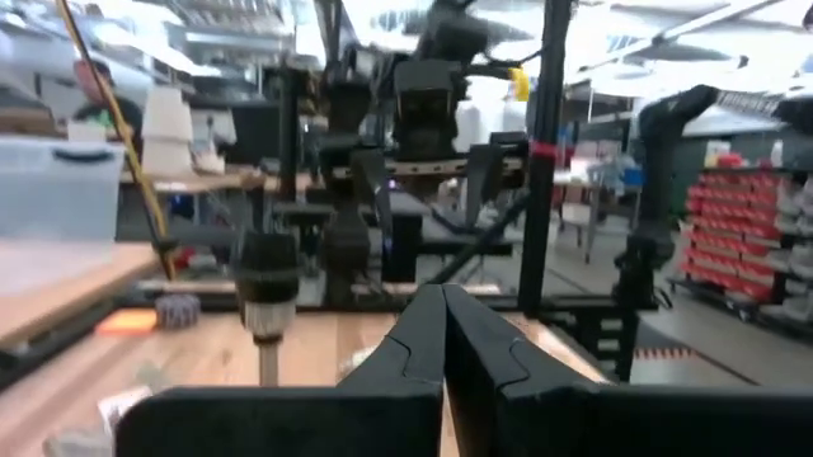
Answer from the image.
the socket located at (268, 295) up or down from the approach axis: down
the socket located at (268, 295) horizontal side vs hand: left
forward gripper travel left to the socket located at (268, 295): 116 millimetres
